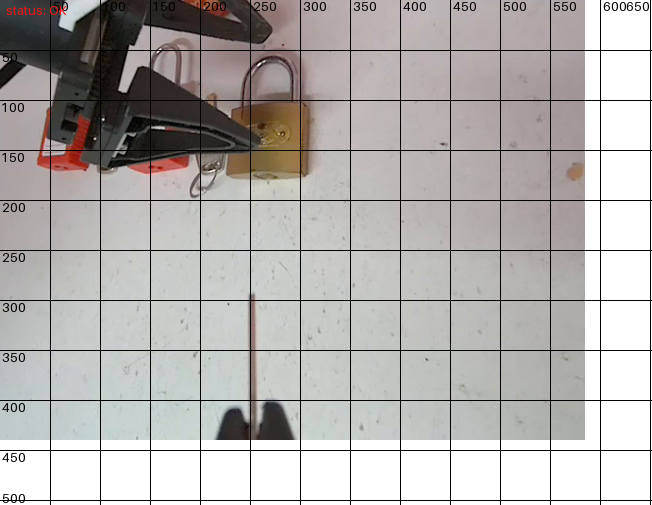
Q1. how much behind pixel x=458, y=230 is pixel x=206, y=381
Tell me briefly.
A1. My estimate is 2.1 inches.

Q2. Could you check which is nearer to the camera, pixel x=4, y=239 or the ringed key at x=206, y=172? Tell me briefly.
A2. The ringed key at x=206, y=172, it seems.

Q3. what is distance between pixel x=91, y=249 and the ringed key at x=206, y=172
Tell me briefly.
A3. They're about 4.3 inches apart.

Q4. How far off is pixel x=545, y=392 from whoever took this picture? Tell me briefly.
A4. The depth is 9.1 inches.

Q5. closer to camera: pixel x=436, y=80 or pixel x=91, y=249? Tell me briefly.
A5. Pixel x=436, y=80, I think.

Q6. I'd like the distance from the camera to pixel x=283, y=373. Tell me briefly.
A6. 11.2 inches or so.

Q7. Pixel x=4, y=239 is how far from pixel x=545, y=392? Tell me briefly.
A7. About 15.5 inches, straight-line.

